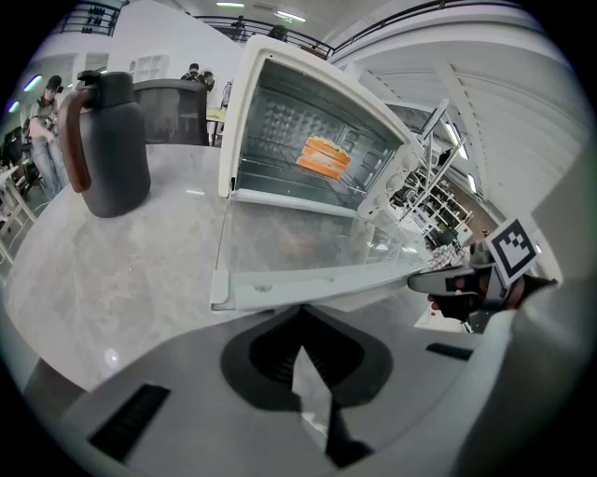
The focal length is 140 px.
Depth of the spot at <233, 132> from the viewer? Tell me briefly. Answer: It's about 15.8 centimeters away.
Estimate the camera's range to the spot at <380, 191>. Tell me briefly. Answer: I'd say 32.3 centimeters.
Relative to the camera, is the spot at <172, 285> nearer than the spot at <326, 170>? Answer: Yes.
